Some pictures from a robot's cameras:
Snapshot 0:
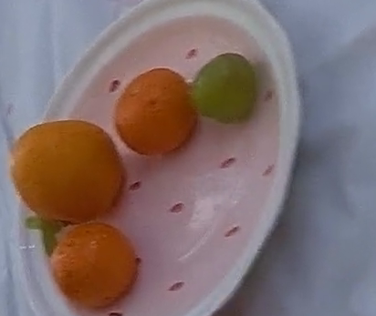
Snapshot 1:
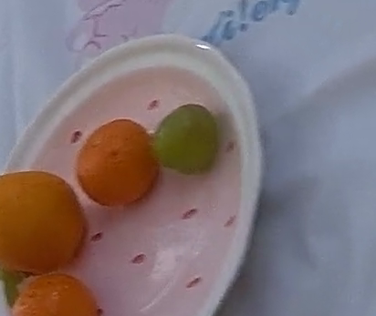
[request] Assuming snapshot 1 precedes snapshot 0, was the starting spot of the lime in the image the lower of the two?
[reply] Yes.
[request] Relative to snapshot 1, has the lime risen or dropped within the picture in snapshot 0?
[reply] Risen.
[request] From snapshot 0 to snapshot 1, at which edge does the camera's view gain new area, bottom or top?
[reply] Top.
